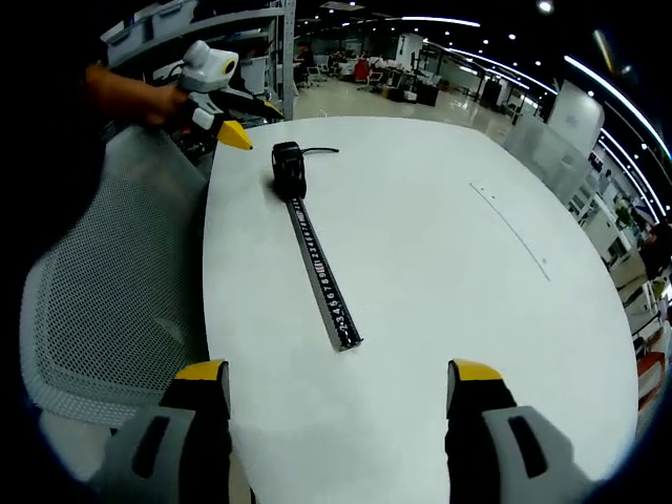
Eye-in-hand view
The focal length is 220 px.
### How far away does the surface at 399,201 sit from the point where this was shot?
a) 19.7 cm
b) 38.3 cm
b) 38.3 cm

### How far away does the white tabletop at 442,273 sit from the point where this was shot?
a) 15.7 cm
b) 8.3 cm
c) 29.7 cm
c) 29.7 cm

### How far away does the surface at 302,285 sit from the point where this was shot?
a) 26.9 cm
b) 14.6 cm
a) 26.9 cm

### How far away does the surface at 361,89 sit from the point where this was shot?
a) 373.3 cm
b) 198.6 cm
a) 373.3 cm

